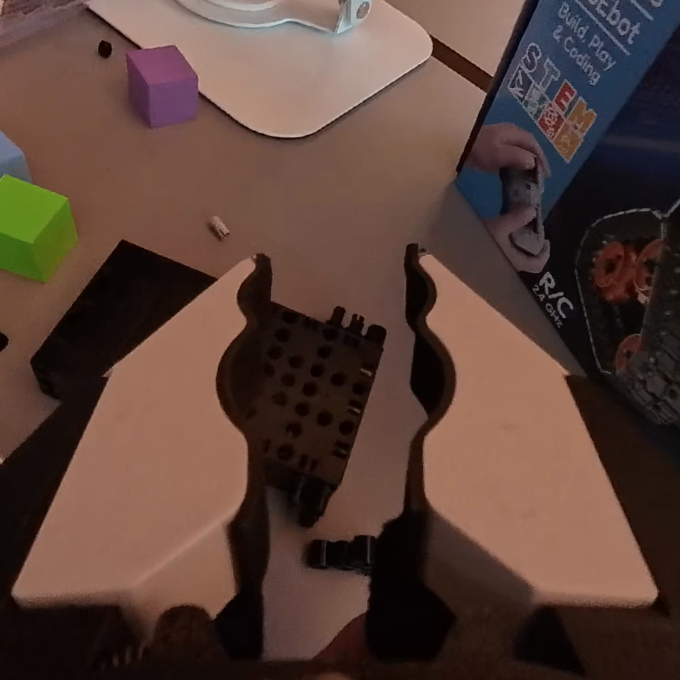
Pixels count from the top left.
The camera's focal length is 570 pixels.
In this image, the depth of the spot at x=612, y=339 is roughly 9 inches.
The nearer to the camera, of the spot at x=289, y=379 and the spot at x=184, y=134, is the spot at x=289, y=379.
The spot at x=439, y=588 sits 3 inches from the camera.
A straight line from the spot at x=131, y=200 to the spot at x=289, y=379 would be 5 inches long.
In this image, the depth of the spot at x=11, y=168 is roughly 9 inches.
